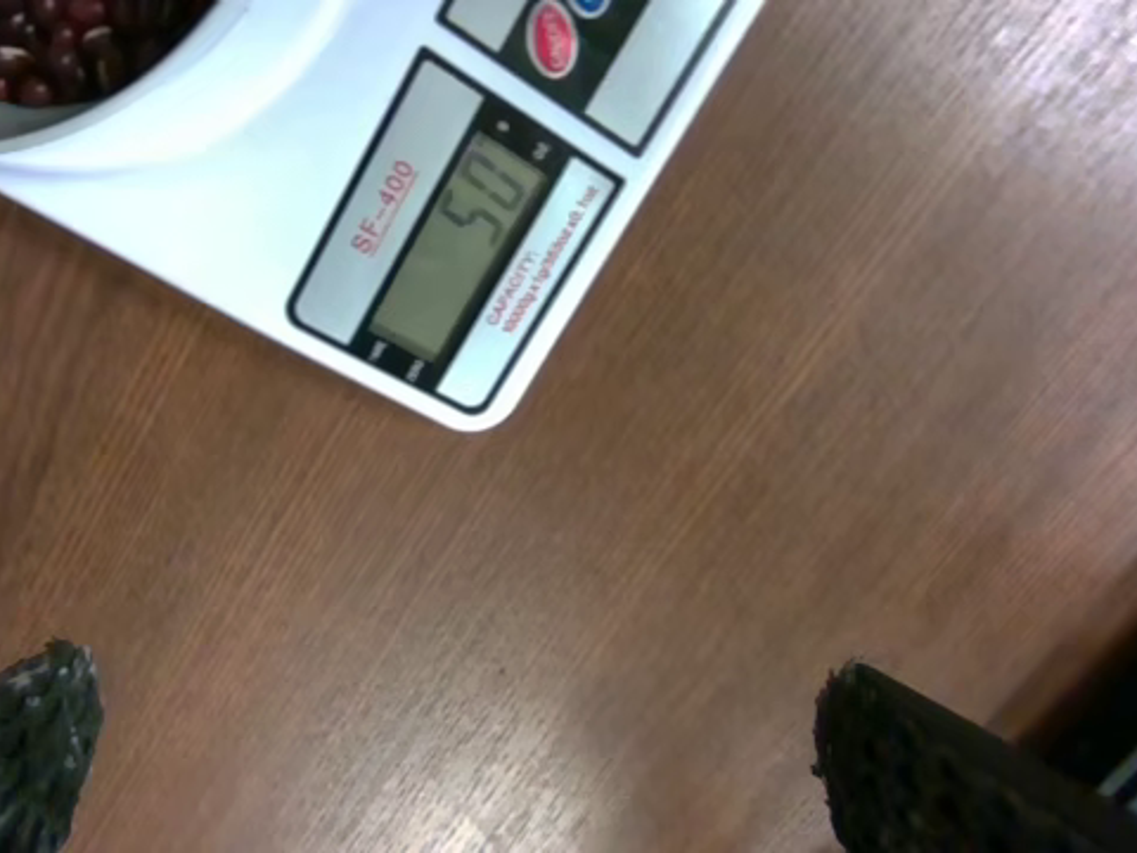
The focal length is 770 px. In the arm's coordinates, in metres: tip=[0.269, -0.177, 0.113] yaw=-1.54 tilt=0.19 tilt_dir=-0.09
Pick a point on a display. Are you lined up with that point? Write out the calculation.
Display: pixel (496, 188)
Going straight down, the gripper lands at: (459, 432)
Error right in the image ≈ 0.008 m
Error up in the image ≈ 0.065 m
Image right, in the arm's axes = (cos(yaw), sin(yaw)) = (cos(-1.54), sin(-1.54)) = (0.031, -1.000)
Image up, in the arm's axes = (-sin(yaw), cos(yaw)) = (1.000, 0.031)
Move = error right × image right + error up × image up = 0.008 × (0.031, -1.000) + 0.065 × (1.000, 0.031) = (0.065, -0.006) m
New position = tip + move = (0.269, -0.177) + (0.065, -0.006) = (0.334, -0.183) m
Distance to move = √(0.065² + (-0.006)²) = 0.065 m
Lined up (within 0.02 m)? 0.065 ≥ 0.02, so no
